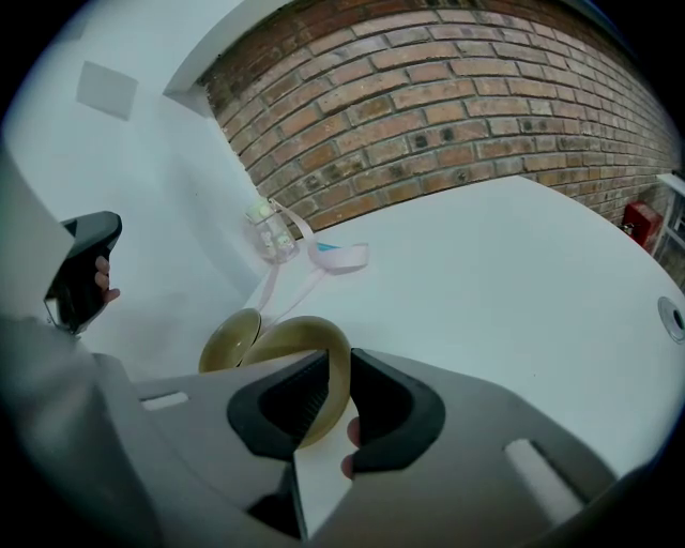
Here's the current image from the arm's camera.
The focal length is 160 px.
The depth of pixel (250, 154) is 0.40 meters.
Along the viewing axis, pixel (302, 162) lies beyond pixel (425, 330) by 0.25 meters.
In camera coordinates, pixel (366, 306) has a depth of 0.21 meters.
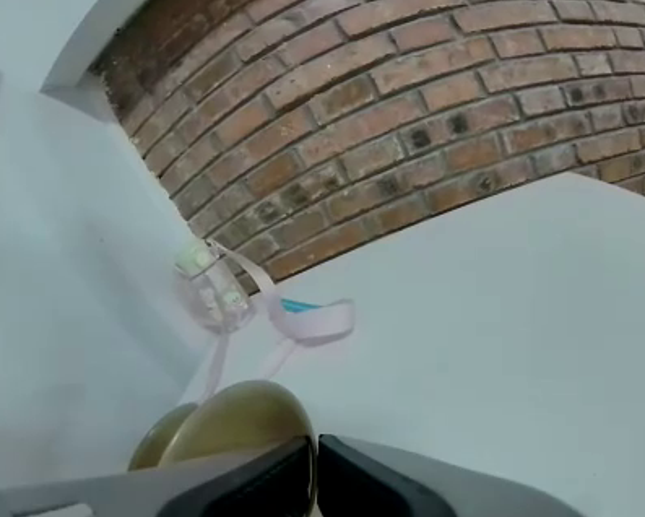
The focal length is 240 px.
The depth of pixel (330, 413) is 0.19 meters.
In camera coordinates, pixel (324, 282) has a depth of 0.45 meters.
